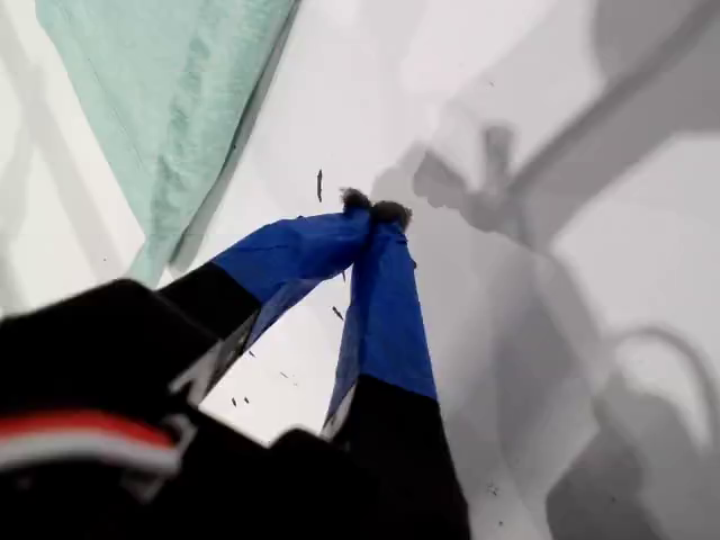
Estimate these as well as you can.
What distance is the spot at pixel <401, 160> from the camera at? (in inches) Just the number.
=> 6.4
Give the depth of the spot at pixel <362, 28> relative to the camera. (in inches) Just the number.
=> 6.3
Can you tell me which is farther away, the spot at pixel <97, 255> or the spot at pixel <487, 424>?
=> spot at pixel <97, 255>
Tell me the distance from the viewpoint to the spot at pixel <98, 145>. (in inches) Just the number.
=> 11.2
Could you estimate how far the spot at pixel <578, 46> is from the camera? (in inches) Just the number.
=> 5.0
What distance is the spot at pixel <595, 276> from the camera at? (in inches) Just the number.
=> 5.5
